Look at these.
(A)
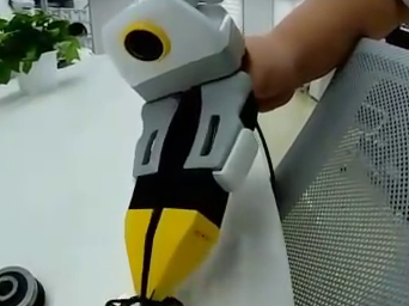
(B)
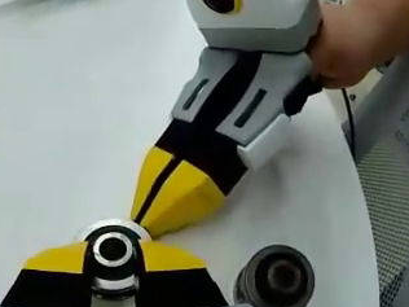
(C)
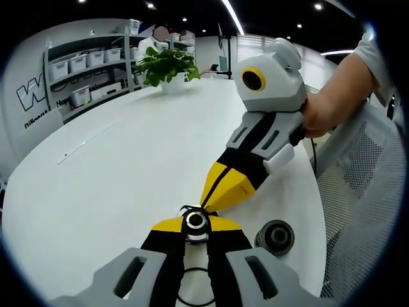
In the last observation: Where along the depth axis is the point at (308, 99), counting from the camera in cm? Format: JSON {"answer_cm": 11.7}
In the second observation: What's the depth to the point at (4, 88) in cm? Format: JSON {"answer_cm": 23.5}
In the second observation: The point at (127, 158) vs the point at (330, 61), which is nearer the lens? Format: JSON {"answer": "point at (330, 61)"}
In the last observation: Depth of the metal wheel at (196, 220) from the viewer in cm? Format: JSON {"answer_cm": 12.4}
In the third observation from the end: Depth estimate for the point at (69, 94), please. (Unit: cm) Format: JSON {"answer_cm": 58.8}
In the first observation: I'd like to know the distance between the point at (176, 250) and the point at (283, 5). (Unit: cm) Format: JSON {"answer_cm": 600.3}
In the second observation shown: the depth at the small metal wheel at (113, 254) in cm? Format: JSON {"answer_cm": 12.7}
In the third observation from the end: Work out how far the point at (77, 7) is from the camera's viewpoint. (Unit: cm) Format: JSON {"answer_cm": 349.1}
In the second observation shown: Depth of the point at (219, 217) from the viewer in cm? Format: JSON {"answer_cm": 17.3}
